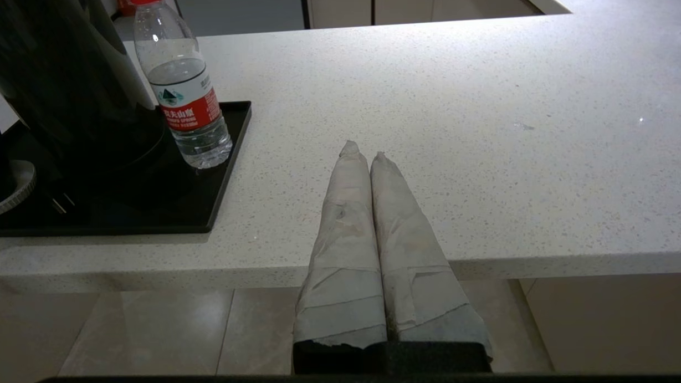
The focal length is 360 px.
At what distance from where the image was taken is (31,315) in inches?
39.87

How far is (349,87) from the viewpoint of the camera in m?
0.584

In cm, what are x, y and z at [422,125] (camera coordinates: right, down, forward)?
(11.5, -9.2, 49.7)

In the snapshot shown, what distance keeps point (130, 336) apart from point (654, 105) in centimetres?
143.3

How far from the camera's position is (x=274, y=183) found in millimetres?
436

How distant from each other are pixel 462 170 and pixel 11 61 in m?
0.484

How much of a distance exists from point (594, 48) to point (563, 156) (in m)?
0.334

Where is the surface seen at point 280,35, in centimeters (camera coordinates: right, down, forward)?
(-12.6, -33.0, 75.3)

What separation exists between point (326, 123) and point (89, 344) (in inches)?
46.27

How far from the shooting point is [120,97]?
0.414m

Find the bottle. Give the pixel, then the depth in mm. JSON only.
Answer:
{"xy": [183, 97], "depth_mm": 386}

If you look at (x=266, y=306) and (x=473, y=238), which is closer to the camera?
(x=473, y=238)

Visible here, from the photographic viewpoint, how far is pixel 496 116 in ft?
1.654

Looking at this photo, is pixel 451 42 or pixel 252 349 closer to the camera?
pixel 451 42

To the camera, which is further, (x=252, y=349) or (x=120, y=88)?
(x=252, y=349)

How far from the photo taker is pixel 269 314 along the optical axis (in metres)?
1.171

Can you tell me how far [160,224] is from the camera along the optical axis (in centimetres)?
39.2

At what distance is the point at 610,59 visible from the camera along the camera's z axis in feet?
1.973
